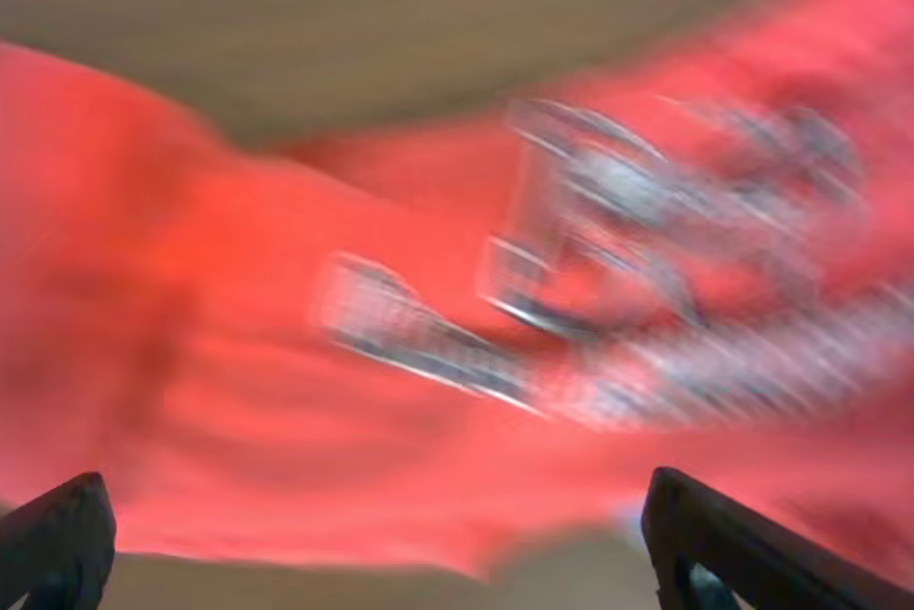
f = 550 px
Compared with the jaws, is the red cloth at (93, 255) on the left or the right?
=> left
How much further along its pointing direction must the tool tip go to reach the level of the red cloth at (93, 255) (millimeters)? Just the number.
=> 163
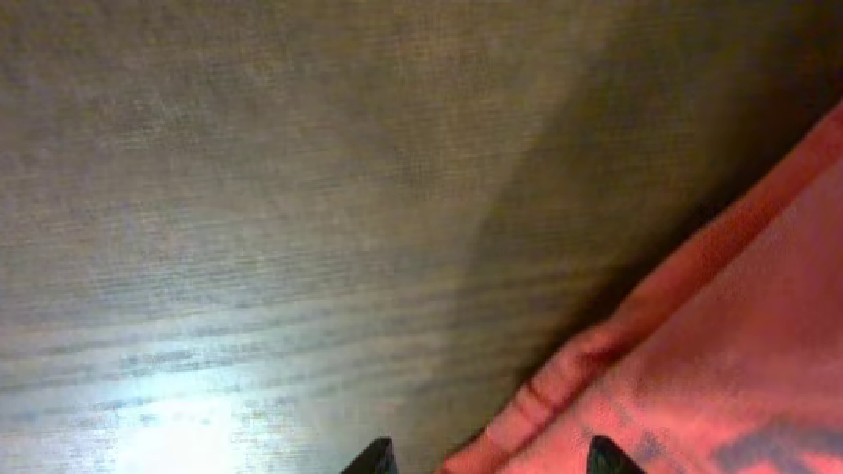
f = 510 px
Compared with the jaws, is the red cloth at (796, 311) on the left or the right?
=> right
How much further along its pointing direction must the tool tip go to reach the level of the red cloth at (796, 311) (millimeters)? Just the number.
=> 29
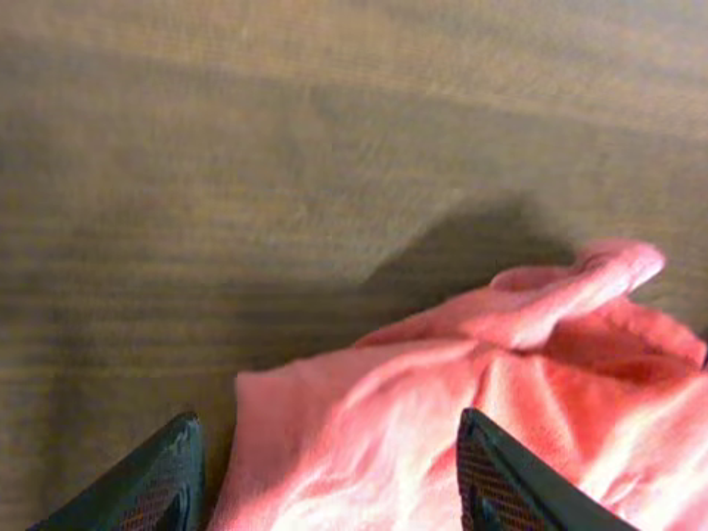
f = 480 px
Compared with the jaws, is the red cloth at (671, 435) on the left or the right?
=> right
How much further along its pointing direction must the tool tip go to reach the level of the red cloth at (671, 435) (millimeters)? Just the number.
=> 57
